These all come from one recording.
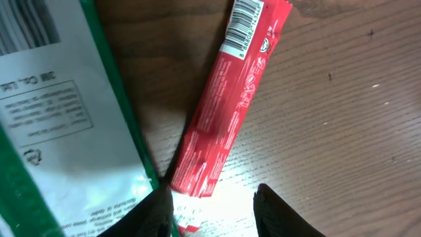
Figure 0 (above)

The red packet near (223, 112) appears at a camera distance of 11.9 cm.
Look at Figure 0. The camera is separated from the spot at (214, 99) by 11.8 cm.
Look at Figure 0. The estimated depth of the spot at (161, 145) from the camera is 12.9 cm.
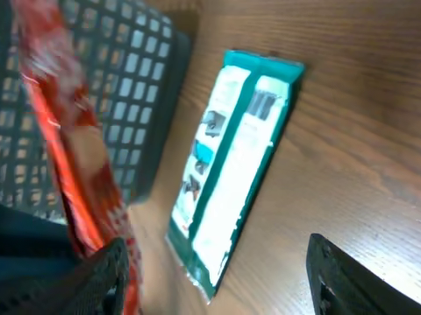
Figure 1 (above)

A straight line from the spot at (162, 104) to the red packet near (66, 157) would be 39.4 cm long.
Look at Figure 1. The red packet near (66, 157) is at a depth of 8.8 cm.
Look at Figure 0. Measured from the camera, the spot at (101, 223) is 11.4 cm away.
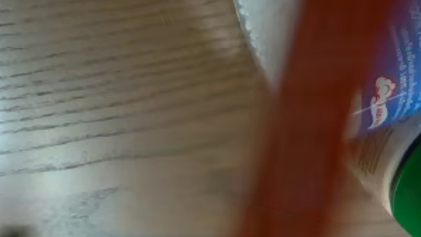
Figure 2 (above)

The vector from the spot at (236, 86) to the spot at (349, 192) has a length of 11.3 cm.
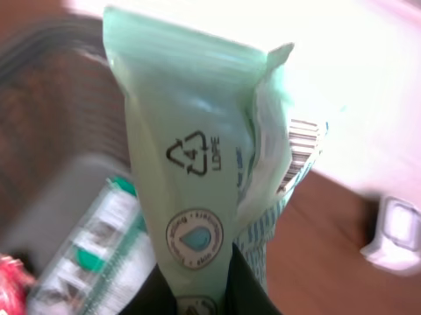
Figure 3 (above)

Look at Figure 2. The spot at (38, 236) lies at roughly 22.3 cm from the camera.
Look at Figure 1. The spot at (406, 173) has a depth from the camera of 21.4 cm.
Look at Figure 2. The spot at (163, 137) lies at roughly 21.7 cm from the camera.
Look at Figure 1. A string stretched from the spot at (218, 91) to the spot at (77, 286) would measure 33.8 cm.
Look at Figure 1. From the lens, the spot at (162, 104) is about 47.0 cm away.
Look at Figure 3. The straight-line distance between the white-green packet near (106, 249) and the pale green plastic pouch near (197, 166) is 41.1 cm.
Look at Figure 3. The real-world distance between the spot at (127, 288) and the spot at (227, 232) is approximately 39.7 cm.
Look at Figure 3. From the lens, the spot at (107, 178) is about 49.1 cm away.
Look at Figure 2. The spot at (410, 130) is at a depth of 18.1 cm.
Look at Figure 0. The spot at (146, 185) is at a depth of 11.5 cm.
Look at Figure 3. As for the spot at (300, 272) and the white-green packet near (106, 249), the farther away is the spot at (300, 272).
